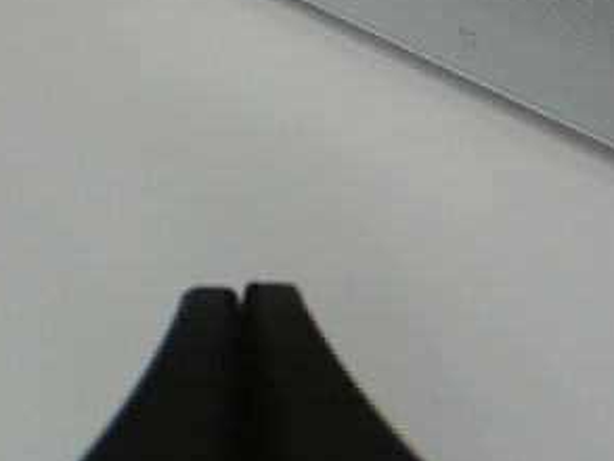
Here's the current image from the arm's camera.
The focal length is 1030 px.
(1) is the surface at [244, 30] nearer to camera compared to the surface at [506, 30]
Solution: no
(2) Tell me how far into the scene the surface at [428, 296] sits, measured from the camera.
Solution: approximately 41.3 centimeters
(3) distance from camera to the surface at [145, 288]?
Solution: approximately 42.9 centimeters
